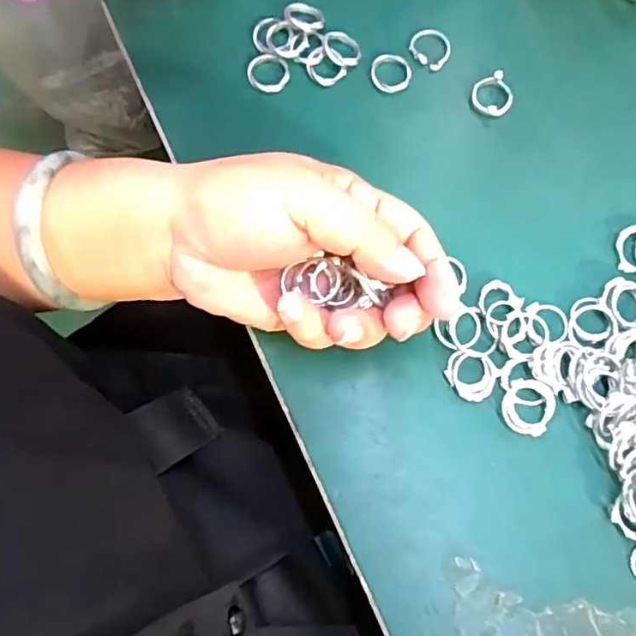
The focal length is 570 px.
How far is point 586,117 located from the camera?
298mm

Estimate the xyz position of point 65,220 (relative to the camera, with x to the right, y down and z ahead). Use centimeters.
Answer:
(-10.0, -3.8, 23.4)

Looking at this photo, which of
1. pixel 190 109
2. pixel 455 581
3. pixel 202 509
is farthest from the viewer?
pixel 190 109

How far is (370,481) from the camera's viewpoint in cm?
24.9

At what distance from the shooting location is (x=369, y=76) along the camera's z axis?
301 mm

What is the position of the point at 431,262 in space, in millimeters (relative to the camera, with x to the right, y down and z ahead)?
(45, -22, 225)

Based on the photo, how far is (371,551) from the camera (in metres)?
0.241

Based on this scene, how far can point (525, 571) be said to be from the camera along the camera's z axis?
23.7 cm

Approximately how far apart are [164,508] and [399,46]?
0.252 meters

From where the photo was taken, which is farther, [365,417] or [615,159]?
[615,159]

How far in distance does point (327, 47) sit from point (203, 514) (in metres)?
0.240

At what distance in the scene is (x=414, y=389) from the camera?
259 millimetres

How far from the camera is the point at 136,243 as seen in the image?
0.764ft

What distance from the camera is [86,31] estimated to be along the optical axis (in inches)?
33.22

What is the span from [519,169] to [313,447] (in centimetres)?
17.3

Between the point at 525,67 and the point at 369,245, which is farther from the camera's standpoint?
the point at 525,67

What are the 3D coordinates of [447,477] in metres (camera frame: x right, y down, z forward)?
(0.057, 0.070, 0.248)

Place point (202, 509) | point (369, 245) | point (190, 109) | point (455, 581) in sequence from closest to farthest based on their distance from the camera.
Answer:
point (369, 245) < point (455, 581) < point (202, 509) < point (190, 109)

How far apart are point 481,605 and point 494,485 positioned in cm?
5.0

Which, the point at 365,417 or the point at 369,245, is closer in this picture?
the point at 369,245

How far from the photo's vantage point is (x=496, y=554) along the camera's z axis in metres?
0.238

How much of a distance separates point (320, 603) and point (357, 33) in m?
0.296

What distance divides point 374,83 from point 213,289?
0.149 m
